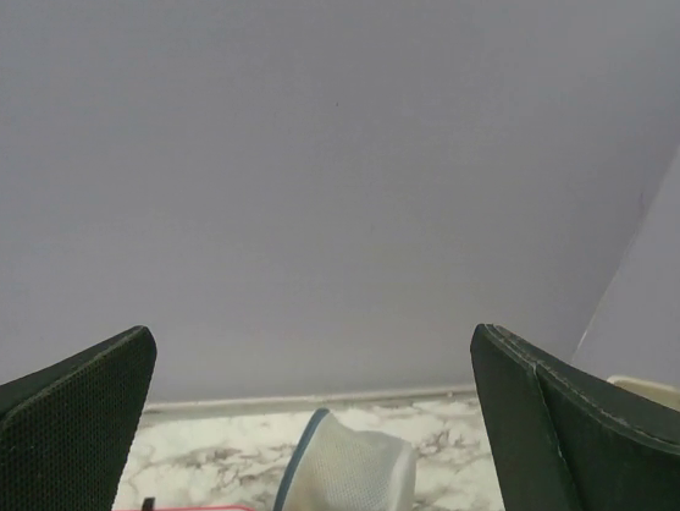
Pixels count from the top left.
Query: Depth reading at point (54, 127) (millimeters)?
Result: 587 millimeters, roughly.
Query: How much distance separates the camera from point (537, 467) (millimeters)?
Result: Looks like 102 millimeters.
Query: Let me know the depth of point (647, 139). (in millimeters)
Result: Maybe 868 millimeters.
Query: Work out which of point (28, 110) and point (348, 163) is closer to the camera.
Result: Point (28, 110) is nearer.
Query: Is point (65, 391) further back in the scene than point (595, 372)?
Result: Nope.
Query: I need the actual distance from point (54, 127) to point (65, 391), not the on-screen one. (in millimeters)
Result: Around 581 millimeters, point to point.
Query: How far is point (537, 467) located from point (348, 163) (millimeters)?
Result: That's roughly 641 millimeters.
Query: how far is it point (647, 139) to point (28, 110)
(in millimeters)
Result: Roughly 893 millimeters in a straight line.
